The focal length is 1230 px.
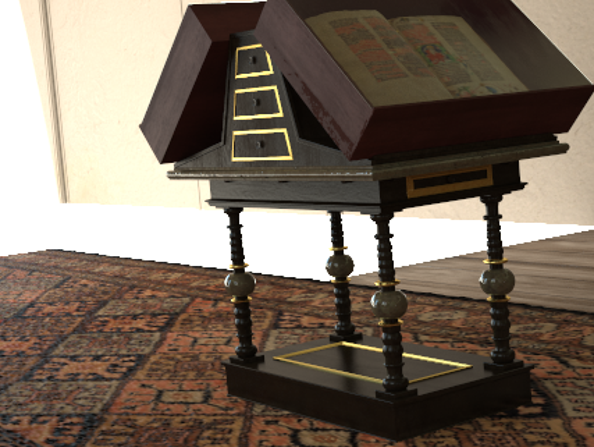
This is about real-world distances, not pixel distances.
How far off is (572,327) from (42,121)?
16.1m

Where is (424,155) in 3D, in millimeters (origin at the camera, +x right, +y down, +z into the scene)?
(520, -279, 5068)

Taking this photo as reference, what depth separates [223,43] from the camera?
5625 mm

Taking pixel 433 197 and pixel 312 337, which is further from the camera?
pixel 312 337

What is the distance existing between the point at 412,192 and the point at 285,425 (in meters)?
1.24

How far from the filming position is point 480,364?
5735mm

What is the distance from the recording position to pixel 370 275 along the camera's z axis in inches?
398

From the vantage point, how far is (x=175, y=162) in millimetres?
6161

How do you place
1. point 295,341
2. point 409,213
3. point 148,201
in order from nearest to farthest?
point 295,341 < point 409,213 < point 148,201

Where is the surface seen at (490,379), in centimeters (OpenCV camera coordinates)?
(85, 68, 548)

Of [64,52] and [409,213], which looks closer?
[409,213]

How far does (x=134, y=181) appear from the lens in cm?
1958

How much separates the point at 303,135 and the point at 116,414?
178 centimetres

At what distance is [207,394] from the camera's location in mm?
6310

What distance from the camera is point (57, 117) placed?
70.8ft

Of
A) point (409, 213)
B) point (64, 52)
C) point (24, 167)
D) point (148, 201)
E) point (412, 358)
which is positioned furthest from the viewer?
point (24, 167)

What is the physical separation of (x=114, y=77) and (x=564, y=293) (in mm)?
12412

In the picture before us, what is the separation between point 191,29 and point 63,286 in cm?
558

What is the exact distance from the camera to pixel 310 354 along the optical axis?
6250 millimetres

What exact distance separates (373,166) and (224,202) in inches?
51.6

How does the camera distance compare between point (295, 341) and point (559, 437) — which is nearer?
point (559, 437)

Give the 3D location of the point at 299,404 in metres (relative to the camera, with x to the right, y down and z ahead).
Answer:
(0.01, 0.84, 5.75)

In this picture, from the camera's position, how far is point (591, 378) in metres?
6.03
